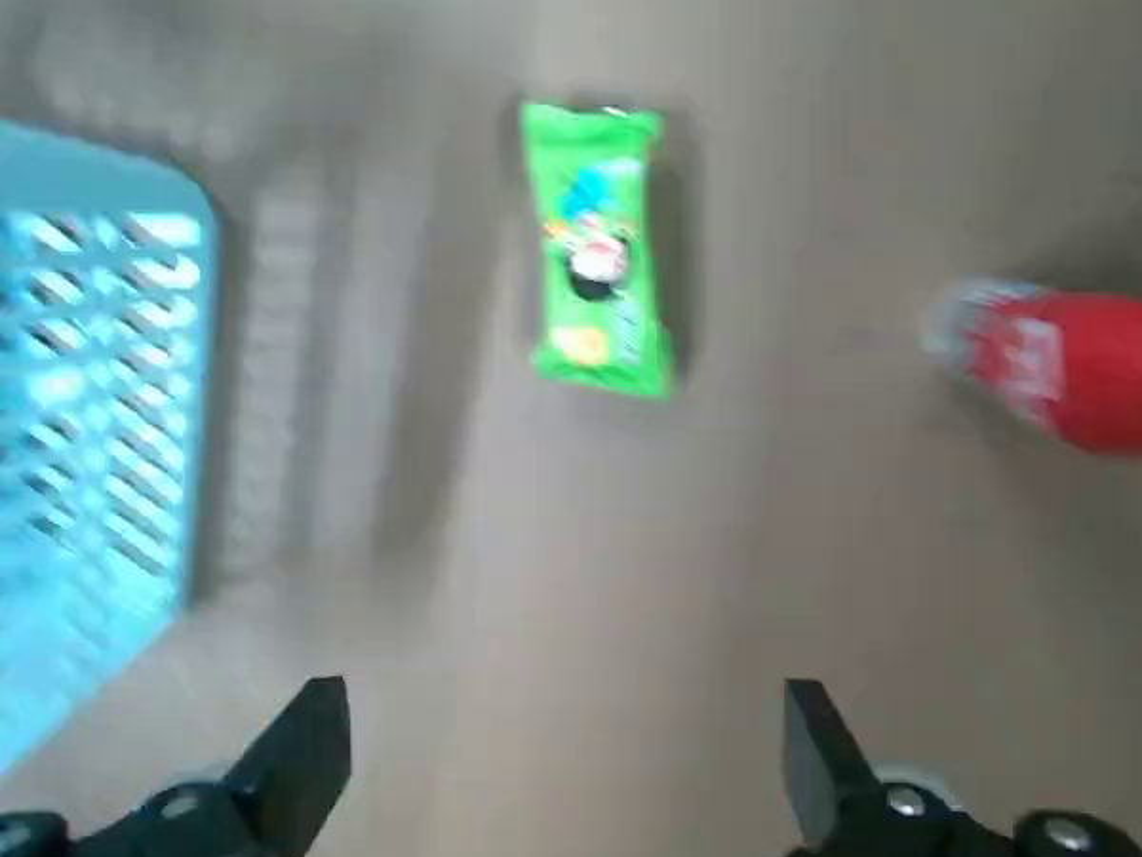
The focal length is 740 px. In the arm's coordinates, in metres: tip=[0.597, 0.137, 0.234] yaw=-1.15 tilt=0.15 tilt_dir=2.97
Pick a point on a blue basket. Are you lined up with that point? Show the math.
Blue basket: at (107, 235)
Spot straight below the gripper: (633, 431)
Gap right in the picture: about -0.204 m
Gap up in the picture: about 0.097 m
Picture right, in the arm's axes = (cos(yaw), sin(yaw)) = (cos(-1.15), sin(-1.15)) = (0.408, -0.913)
Picture up, in the arm's axes = (-sin(yaw), cos(yaw)) = (0.913, 0.408)
Move = gap right * picture right + gap up * picture up = -0.204 * (0.408, -0.913) + 0.097 * (0.913, 0.408) = (0.005, 0.226) m
New position = tip + move = (0.597, 0.137) + (0.005, 0.226) = (0.602, 0.363) m
Distance to move = sqrt(0.005^2 + 0.226^2) = 0.226 m
Lined up (within 0.02 m)? 0.226 >= 0.02, so no
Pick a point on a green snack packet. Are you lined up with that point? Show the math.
Green snack packet: at (602, 330)
Spot straight below the gripper: (633, 431)
Gap right in the picture: about -0.011 m
Gap up in the picture: about 0.054 m
Picture right, in the arm's axes = (cos(yaw), sin(yaw)) = (cos(-1.15), sin(-1.15)) = (0.408, -0.913)
Picture up, in the arm's axes = (-sin(yaw), cos(yaw)) = (0.913, 0.408)
Move = gap right * picture right + gap up * picture up = -0.011 * (0.408, -0.913) + 0.054 * (0.913, 0.408) = (0.045, 0.032) m
New position = tip + move = (0.597, 0.137) + (0.045, 0.032) = (0.642, 0.169) m
Distance to move = sqrt(0.045^2 + 0.032^2) = 0.055 m
Lined up (within 0.02 m)? 0.055 >= 0.02, so no
